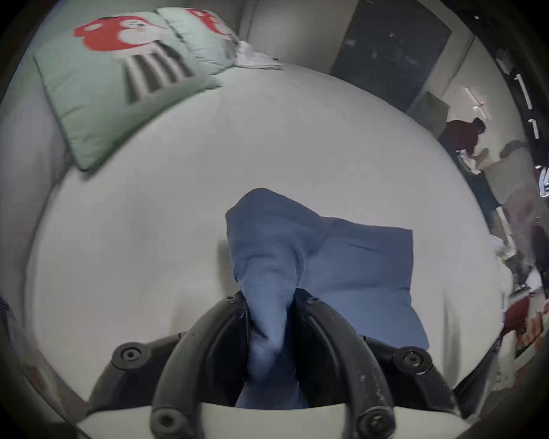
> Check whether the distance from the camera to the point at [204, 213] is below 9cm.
no
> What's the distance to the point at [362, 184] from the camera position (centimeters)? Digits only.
25.6
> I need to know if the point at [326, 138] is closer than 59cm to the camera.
yes
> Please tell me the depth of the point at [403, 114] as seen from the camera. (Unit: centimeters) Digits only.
85.2
